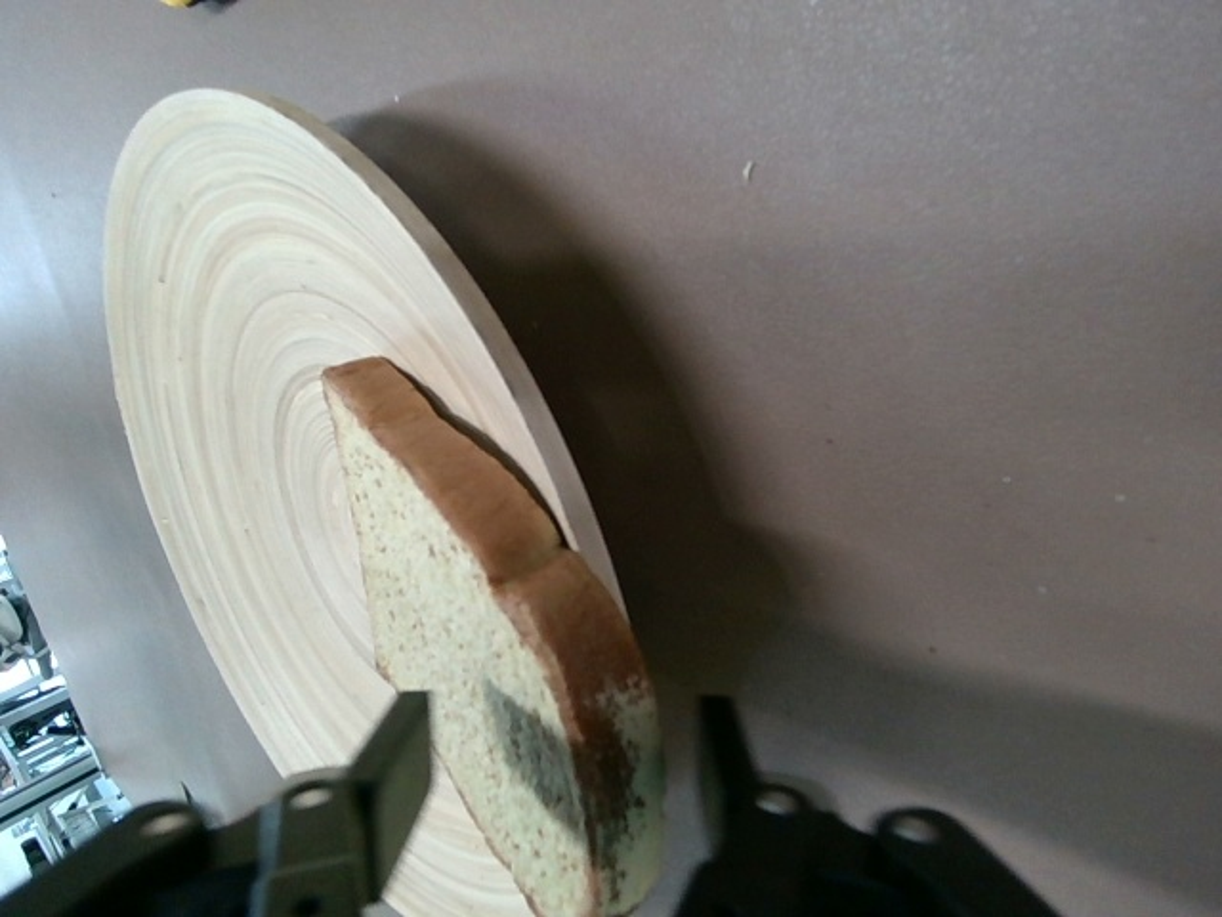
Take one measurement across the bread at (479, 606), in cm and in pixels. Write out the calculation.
Actual size ≈ 14.7 cm
Opposite edges: (331, 367), (651, 883)
Apparent size = √((651 - 331)² + (883 - 367)²) = 607 px
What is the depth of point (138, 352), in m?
0.300
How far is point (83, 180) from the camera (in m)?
0.385
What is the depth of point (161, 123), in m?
0.208
